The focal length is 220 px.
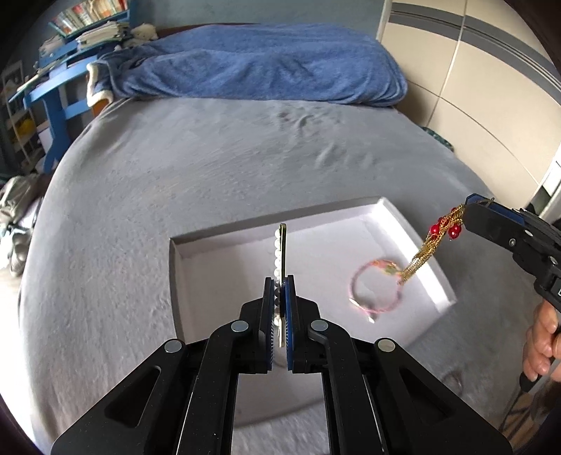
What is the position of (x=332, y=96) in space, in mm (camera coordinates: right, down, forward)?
(206, -546, 729)

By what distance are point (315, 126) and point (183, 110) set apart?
388mm

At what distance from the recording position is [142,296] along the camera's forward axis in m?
0.190

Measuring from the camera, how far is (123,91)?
49.3cm

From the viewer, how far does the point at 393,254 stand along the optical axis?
26.7 cm

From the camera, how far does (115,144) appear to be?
366mm

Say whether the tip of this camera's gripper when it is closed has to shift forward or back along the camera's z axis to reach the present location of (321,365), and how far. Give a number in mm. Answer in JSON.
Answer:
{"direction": "back", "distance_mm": 68}

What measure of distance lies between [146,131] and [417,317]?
65.0 centimetres

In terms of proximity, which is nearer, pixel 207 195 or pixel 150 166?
pixel 207 195

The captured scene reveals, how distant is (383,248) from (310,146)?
27.4cm

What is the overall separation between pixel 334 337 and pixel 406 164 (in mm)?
544

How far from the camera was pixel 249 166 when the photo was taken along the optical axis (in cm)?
36.0

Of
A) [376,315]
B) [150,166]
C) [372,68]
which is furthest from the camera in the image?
[372,68]

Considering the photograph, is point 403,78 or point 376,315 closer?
point 376,315

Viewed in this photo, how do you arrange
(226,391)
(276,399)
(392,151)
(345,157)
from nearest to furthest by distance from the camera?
(226,391), (276,399), (345,157), (392,151)

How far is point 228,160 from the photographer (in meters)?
0.365

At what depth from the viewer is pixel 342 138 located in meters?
0.496

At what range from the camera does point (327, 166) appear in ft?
1.297

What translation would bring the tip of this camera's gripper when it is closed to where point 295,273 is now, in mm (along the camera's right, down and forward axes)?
(16, 11, 105)

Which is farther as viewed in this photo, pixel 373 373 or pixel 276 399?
pixel 276 399

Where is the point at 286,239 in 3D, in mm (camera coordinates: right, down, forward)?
(7, 10, 263)

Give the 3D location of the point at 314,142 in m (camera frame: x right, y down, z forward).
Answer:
(0.075, -0.200, 0.452)

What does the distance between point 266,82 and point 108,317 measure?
2.740 ft

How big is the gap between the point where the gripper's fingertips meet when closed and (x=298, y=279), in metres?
0.104

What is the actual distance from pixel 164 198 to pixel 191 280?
0.488 feet

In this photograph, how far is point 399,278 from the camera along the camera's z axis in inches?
9.54

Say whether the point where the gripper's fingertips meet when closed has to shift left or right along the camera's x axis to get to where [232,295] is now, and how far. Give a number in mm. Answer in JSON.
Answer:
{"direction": "left", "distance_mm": 49}
